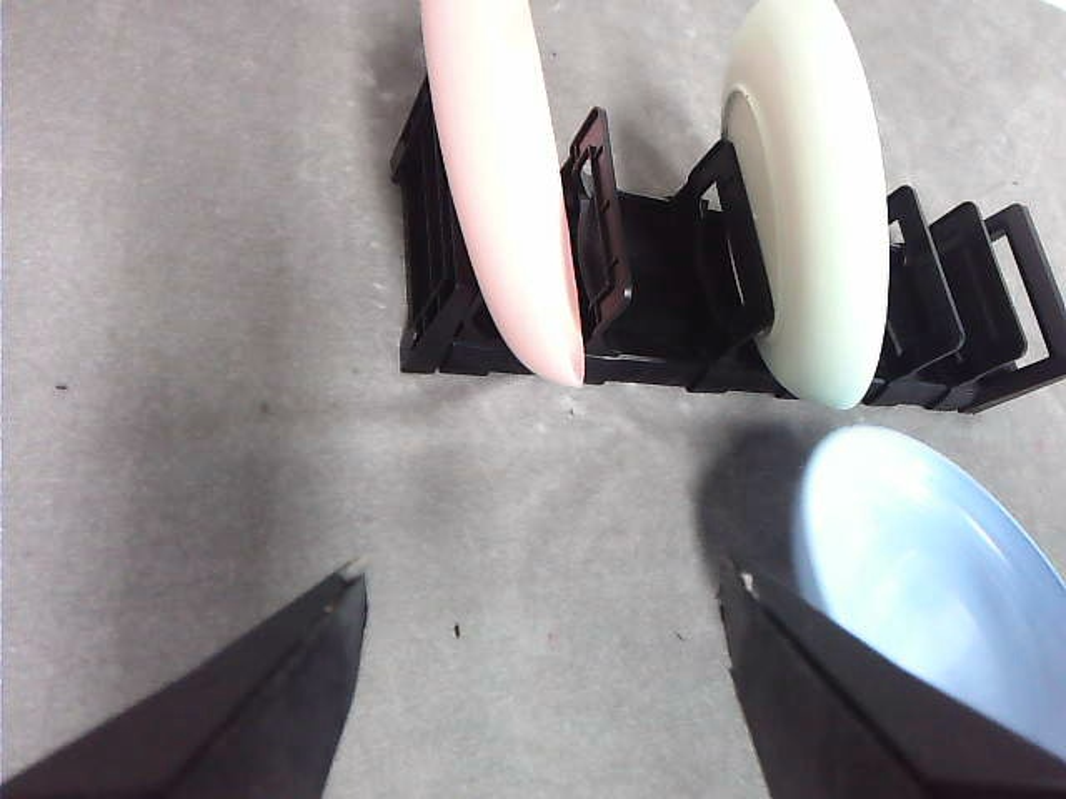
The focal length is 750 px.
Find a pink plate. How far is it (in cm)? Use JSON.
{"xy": [500, 167], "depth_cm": 24.3}
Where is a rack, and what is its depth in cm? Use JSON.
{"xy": [667, 317], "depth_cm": 41.7}
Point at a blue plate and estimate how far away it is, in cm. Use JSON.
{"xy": [925, 583], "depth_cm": 38.2}
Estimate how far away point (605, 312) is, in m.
0.348
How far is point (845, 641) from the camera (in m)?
0.093
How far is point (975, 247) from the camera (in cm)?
47.1
